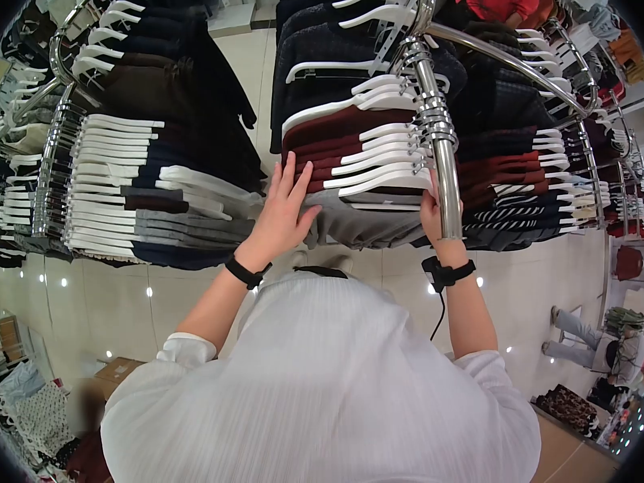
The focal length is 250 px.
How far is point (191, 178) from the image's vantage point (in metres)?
0.471

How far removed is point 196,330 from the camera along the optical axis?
0.352 m

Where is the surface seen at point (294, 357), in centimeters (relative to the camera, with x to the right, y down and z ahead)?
(-2.7, 11.3, 22.0)

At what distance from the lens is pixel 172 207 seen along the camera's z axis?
1.469 feet

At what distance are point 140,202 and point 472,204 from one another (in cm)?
81.1

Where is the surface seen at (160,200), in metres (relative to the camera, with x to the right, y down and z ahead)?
(-0.327, -0.082, 0.419)

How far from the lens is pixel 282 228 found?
1.275ft

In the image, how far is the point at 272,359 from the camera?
213 mm

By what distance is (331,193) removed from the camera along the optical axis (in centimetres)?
40.3

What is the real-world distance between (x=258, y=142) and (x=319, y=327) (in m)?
1.468

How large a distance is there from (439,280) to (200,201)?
0.546 metres

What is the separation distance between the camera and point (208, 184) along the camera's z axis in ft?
1.780

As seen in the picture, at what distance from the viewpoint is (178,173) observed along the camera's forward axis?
432mm

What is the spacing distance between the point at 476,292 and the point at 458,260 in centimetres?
7.1

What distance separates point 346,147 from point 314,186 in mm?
87

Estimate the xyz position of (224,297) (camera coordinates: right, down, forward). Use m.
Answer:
(-0.154, 0.088, 0.362)

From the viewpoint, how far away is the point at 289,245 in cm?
40.8
